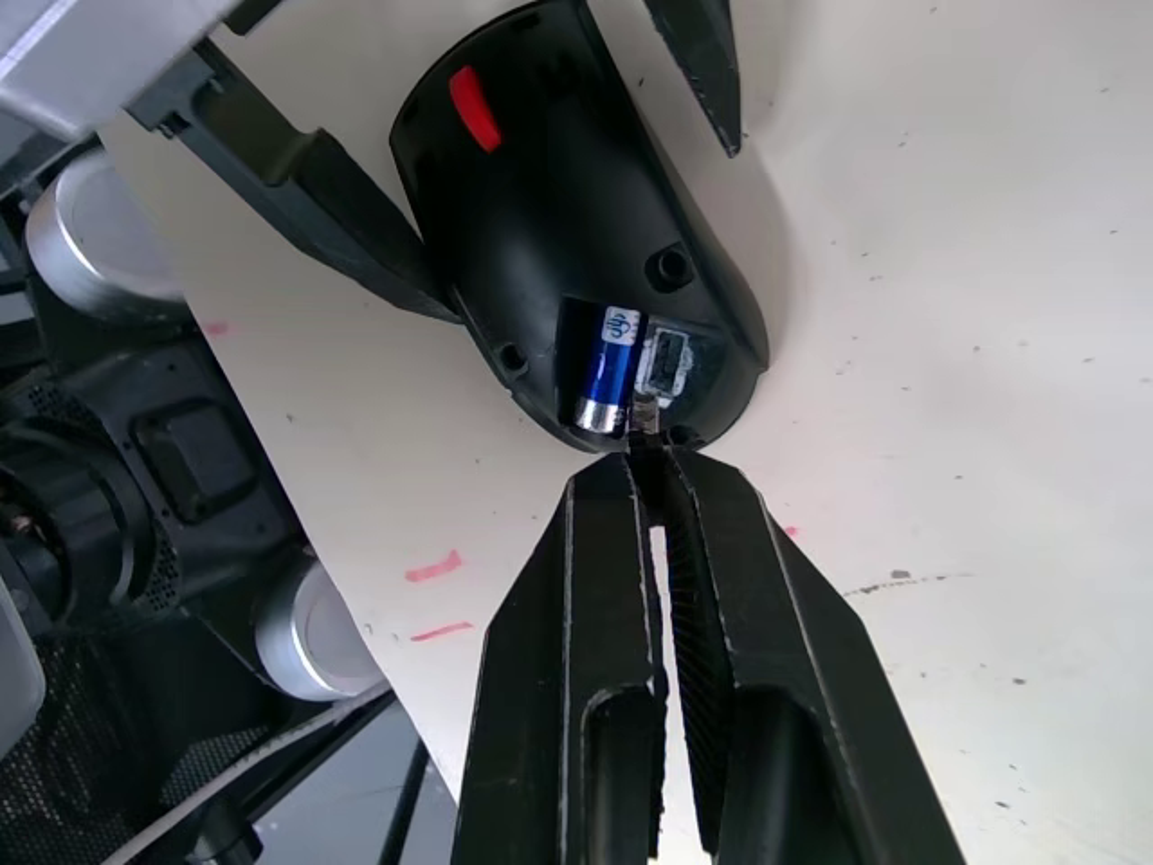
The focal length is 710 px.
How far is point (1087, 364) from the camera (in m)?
0.147
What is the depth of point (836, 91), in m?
0.148
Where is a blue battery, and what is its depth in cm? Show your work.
Position in the image: (602, 406)
Endpoints: (596, 431), (625, 308)
Size in pixels = √((625 - 596)² + (431 - 308)²) = 126 px
Actual size ≈ 2.9 cm
Depth = focal length × actual size / size in pixels = 710 × 2.9 / 126 = 16.3 cm
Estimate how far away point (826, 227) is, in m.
0.156
